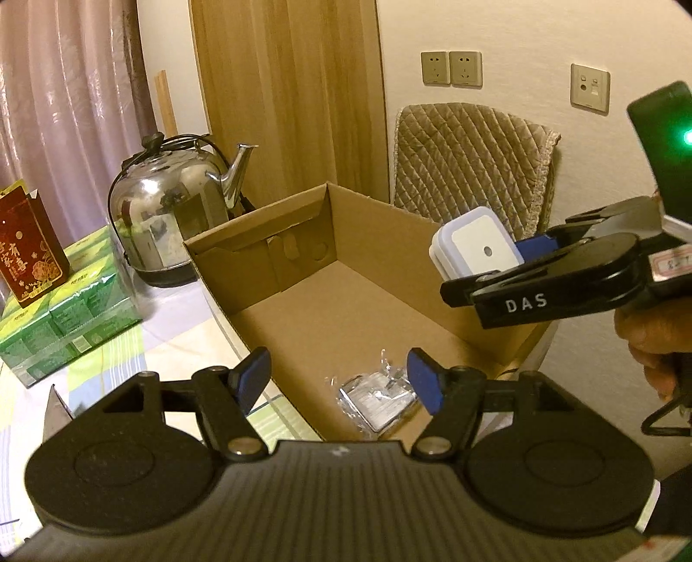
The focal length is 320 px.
<question>Give a pixel on the steel kettle, and its distance along the optical axis in centimetres. If it isn't there, say "N/A".</question>
<answer>(x=173, y=216), 46.1cm</answer>
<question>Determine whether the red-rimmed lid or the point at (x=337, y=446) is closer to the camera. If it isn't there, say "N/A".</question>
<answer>N/A</answer>
<question>Roughly how far is the point at (x=363, y=355) from the point at (x=103, y=164) in the actual scene?</question>
<answer>132.6cm.</answer>
